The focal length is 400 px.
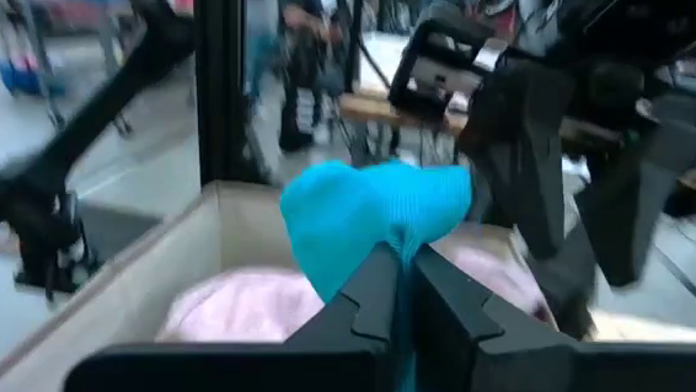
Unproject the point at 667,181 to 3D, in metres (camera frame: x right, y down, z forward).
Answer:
(0.133, -0.006, 0.162)

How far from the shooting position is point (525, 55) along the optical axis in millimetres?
177

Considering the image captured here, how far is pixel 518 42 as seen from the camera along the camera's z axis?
0.180m

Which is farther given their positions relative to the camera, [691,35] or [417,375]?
[691,35]

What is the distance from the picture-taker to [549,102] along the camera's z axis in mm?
172

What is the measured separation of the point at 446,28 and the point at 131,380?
19.0 cm

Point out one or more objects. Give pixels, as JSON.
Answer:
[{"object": "pink garment", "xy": [239, 304]}]

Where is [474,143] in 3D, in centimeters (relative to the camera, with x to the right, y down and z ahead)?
(6.2, -2.5, 19.6)

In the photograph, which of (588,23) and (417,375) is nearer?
(417,375)

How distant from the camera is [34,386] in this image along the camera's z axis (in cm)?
20.6

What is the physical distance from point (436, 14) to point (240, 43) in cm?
19.9

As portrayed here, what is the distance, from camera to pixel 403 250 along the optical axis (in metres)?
0.097

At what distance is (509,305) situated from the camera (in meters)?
0.070

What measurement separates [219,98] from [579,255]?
14.78 inches

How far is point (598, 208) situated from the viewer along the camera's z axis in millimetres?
178

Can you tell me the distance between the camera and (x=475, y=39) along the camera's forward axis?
188mm

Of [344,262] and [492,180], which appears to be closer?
[344,262]
